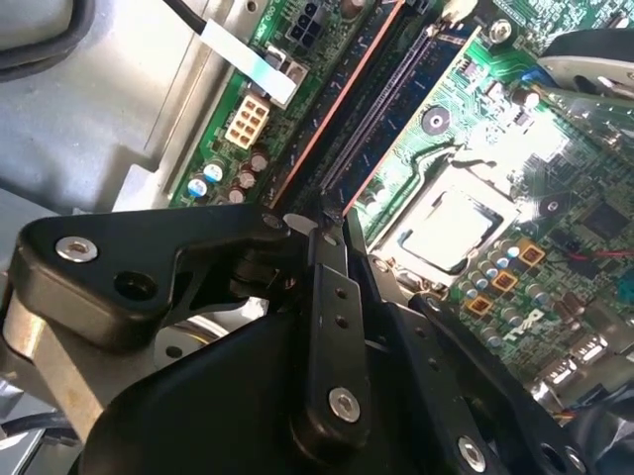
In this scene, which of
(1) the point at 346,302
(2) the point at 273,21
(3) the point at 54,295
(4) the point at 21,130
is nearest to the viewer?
(3) the point at 54,295

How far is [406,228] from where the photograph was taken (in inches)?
7.30

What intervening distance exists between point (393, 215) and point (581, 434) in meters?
0.14

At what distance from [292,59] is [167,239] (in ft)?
0.30

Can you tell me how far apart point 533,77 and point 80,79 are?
0.606 ft

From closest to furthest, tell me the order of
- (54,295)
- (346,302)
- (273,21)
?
(54,295), (346,302), (273,21)

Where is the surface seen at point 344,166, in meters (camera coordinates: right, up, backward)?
(0.012, 0.030, -0.166)

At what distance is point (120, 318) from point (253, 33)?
12.3 centimetres

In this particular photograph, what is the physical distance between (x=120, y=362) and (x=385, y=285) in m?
0.07

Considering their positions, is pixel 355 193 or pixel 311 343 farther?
pixel 355 193

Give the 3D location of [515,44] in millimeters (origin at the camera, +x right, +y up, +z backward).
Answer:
(79, 76, -153)

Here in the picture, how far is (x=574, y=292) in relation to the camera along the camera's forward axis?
215mm

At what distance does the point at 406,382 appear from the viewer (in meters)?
0.08

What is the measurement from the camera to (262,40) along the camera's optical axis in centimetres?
14.7

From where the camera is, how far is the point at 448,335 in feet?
0.34

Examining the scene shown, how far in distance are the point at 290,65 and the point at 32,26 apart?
106 mm

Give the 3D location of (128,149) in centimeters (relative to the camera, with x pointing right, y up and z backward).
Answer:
(-8.7, 4.0, -18.1)

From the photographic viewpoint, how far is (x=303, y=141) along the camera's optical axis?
147 mm

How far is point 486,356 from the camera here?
0.330 feet

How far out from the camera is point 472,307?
21.0 centimetres

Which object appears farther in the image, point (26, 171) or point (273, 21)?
point (26, 171)

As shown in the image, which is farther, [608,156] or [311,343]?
[608,156]

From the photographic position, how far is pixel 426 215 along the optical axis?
18.3 cm
